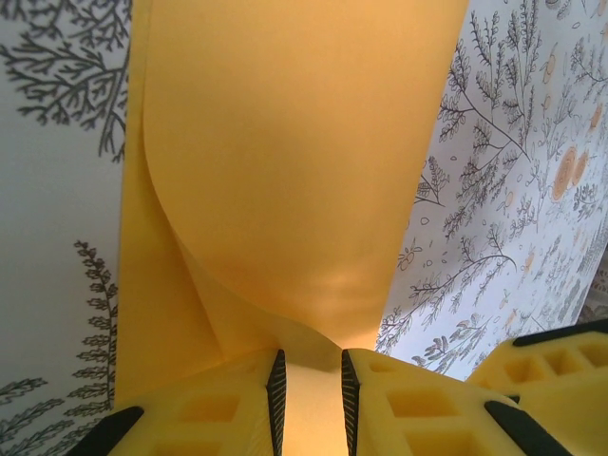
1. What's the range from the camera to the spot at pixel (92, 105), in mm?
That's 60 mm.
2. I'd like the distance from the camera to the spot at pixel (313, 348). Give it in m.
About 0.119 m.
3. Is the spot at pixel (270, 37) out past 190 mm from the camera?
No
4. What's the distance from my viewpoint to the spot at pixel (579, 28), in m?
The spot at pixel (579, 28) sits about 0.196 m away.
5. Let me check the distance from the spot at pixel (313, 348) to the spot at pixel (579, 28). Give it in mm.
That's roughly 219 mm.
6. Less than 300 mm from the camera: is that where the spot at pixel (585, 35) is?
Yes
